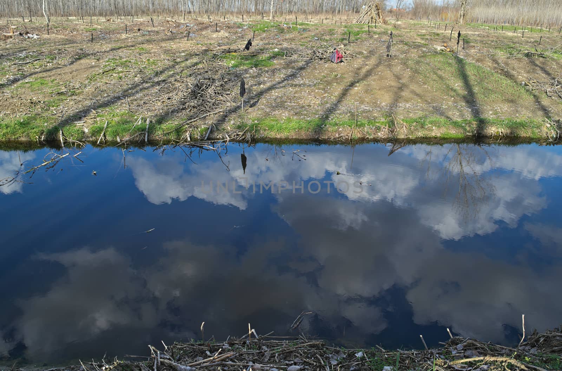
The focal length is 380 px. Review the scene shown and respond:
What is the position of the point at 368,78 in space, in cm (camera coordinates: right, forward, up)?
(501, 2189, 614)

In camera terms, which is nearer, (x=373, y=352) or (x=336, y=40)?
(x=373, y=352)

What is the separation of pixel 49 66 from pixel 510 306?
77.8ft

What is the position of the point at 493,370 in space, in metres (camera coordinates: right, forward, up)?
(2.61, 4.69, -2.27)

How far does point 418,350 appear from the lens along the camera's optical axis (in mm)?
6047

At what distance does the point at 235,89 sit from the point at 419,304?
1507 centimetres

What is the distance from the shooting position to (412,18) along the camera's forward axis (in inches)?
2013

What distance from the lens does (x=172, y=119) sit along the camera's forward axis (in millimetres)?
16656

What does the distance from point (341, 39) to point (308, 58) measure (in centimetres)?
569

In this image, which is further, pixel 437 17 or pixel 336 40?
pixel 437 17

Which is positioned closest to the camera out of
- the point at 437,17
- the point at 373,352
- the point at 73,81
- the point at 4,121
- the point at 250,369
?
the point at 250,369

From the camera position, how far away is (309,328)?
21.4 feet

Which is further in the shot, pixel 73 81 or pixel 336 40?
pixel 336 40

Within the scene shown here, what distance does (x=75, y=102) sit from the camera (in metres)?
17.6

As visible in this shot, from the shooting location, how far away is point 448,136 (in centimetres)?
1683

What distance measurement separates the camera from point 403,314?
272 inches

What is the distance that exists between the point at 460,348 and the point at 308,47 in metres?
23.9

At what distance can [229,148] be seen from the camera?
15.5 metres

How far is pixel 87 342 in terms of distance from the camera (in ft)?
20.3

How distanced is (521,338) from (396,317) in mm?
2025

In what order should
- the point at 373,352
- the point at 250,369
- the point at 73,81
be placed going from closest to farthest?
the point at 250,369 < the point at 373,352 < the point at 73,81

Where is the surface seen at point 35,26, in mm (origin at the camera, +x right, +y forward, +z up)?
(-18626, 28938, 12062)

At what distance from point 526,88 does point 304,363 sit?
2198 centimetres
